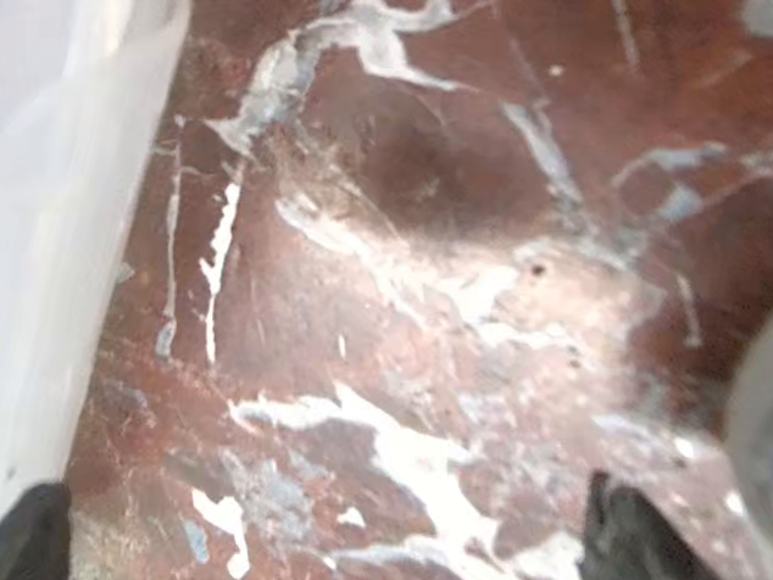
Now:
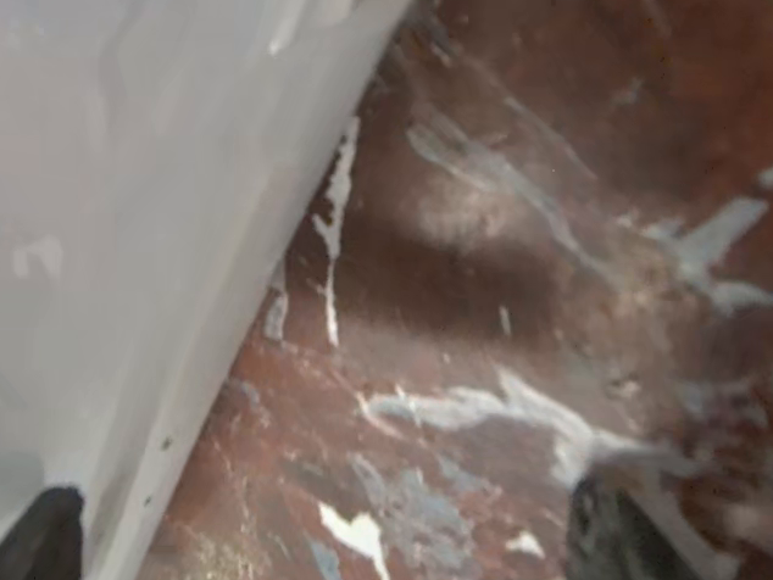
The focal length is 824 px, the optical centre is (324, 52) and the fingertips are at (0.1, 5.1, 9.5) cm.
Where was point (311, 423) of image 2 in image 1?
[189, 425]
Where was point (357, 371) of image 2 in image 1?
[229, 382]
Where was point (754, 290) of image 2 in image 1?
[508, 330]
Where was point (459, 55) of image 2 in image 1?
[314, 149]
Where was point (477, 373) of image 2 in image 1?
[320, 385]
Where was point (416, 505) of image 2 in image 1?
[270, 489]
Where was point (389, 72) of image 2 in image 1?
[263, 155]
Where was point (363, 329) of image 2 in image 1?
[236, 350]
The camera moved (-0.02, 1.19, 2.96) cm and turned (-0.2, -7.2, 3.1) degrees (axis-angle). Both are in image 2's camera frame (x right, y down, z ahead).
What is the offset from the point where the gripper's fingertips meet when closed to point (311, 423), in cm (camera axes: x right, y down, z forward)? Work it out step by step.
Match in image 1: (189, 425)
Lens distortion: small
Without the rotation = (189, 425) rotated by (0.2, 7.2, -3.1) degrees = (314, 421)
Parallax in x = 314 - 311 = 3 px, too small to triangulate
Depth: about 11.8 cm
Right of the camera: about -0.2 cm
Down from the camera: about 5.0 cm
From the fingertips = (right, down, depth) - fingertips = (-0.2, 5.0, 11.8) - (0.1, 5.1, 9.5) = (-0.3, -0.1, 2.3) cm
Between the fingers? no
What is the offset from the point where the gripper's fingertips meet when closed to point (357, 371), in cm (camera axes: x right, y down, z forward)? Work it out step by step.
Match in image 1: (229, 382)
Lens distortion: small
Without the rotation = (229, 382) rotated by (0.2, 7.2, -3.1) degrees = (351, 379)
Parallax in y = 379 - 371 = 8 px, too small to triangulate
Depth: about 11.0 cm
Right of the camera: about 0.5 cm
Down from the camera: about 4.0 cm
From the fingertips = (right, down, depth) - fingertips = (0.5, 4.0, 11.0) - (0.1, 5.1, 9.5) = (0.4, -1.1, 1.5) cm
Between the fingers? no
